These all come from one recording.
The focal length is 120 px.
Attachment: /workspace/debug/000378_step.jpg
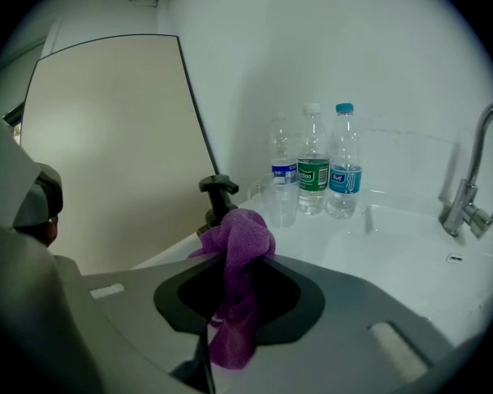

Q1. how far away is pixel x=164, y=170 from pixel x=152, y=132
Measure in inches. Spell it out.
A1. seven inches

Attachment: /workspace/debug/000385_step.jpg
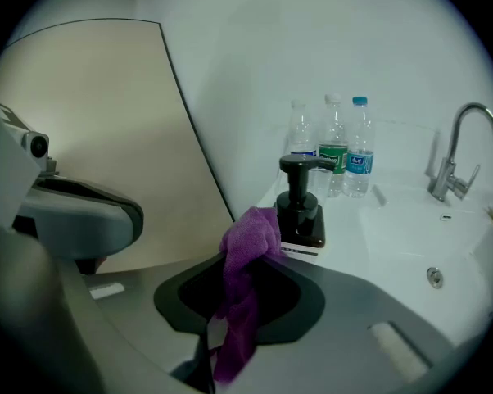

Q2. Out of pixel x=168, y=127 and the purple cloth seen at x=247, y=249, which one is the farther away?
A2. pixel x=168, y=127

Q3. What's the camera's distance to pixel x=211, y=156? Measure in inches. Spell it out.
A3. twenty-one inches

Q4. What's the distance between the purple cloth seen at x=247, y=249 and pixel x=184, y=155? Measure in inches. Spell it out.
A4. twenty inches

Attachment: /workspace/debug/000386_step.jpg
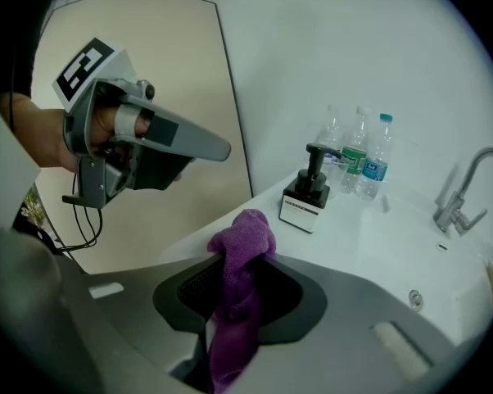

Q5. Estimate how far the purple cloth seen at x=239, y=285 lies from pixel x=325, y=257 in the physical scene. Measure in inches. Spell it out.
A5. six inches

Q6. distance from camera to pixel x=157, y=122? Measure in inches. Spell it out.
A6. three inches

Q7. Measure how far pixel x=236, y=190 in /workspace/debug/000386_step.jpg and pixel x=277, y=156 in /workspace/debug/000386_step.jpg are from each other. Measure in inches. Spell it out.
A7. eleven inches

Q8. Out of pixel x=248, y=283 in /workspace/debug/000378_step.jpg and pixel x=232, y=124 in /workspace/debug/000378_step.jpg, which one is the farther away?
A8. pixel x=232, y=124 in /workspace/debug/000378_step.jpg

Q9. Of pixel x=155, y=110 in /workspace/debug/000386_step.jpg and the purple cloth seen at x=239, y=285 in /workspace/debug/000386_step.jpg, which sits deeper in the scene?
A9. the purple cloth seen at x=239, y=285 in /workspace/debug/000386_step.jpg

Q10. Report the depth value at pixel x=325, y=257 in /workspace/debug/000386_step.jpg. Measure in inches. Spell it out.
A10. seven inches

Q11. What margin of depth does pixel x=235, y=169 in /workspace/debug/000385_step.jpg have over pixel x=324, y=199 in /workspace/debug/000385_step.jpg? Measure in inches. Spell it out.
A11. ten inches

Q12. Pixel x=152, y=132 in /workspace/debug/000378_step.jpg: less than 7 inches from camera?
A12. no

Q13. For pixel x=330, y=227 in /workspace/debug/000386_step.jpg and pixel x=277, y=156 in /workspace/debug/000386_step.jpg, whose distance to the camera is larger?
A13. pixel x=277, y=156 in /workspace/debug/000386_step.jpg

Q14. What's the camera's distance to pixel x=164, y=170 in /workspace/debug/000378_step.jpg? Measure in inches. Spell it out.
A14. nineteen inches

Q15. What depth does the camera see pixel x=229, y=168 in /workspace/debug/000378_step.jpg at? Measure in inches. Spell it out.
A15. twenty-two inches

